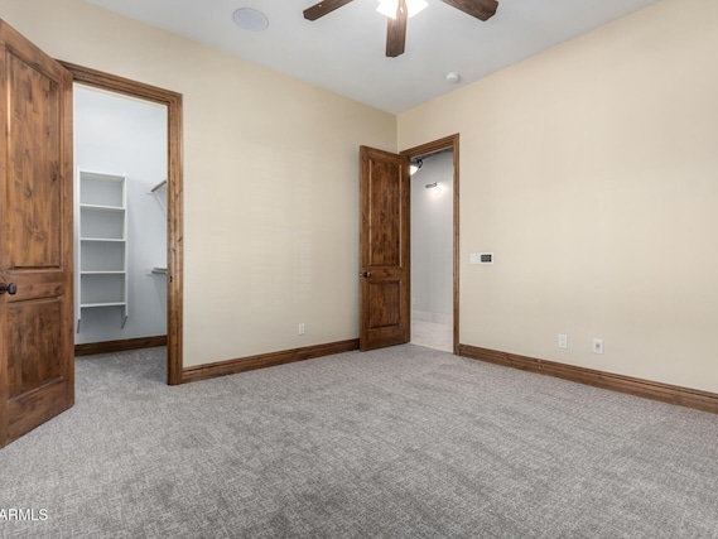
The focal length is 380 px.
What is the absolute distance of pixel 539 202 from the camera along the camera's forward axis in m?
3.48

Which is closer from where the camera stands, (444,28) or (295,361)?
(444,28)

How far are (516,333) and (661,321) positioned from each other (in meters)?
1.16

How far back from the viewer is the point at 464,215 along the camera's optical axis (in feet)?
13.5

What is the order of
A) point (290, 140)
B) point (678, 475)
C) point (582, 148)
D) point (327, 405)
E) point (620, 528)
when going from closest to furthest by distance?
point (620, 528)
point (678, 475)
point (327, 405)
point (582, 148)
point (290, 140)

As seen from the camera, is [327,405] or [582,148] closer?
[327,405]

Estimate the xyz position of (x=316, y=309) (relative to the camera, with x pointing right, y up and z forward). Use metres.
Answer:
(-0.46, -0.44, 4.12)

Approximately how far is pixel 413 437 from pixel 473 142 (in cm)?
310

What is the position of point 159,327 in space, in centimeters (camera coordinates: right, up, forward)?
(-244, -71, 467)

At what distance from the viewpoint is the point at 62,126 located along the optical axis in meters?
2.56

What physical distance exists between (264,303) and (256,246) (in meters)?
0.56

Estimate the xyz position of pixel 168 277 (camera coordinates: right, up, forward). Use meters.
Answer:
(-1.58, -0.06, 3.15)

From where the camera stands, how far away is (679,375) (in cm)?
267

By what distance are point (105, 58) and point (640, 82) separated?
13.2ft

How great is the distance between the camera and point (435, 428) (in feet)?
7.46

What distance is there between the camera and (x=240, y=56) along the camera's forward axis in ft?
11.5

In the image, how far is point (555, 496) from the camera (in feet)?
5.25

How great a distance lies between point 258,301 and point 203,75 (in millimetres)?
2070

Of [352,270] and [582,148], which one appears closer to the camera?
[582,148]

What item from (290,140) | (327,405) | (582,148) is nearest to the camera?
(327,405)

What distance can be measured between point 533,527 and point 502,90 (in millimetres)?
3671

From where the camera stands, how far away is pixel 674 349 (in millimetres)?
2693

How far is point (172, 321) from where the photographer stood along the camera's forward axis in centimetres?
315
